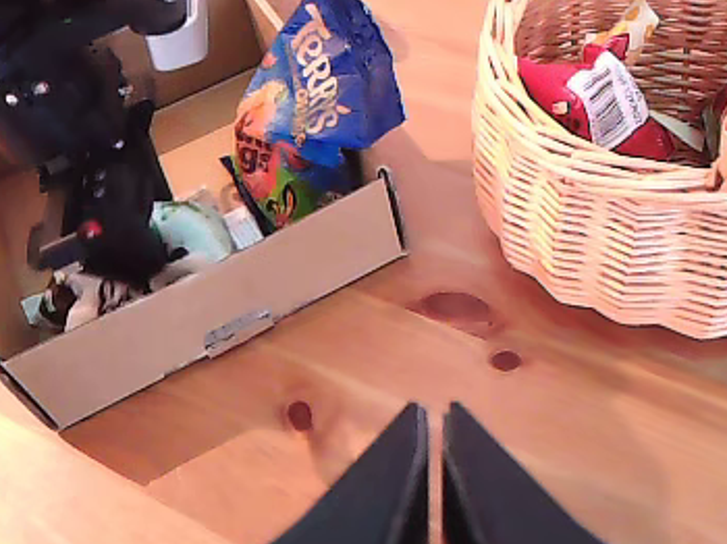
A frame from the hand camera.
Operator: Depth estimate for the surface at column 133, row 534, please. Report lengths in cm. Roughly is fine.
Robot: Looks like 44 cm.
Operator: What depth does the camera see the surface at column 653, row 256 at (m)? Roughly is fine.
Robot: Close to 0.38 m.
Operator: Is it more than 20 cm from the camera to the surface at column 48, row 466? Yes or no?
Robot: yes
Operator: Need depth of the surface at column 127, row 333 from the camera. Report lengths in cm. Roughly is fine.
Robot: 44 cm from the camera.
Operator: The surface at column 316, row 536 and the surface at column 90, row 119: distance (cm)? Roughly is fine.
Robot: Roughly 34 cm in a straight line.
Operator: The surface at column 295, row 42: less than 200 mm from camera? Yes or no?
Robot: no
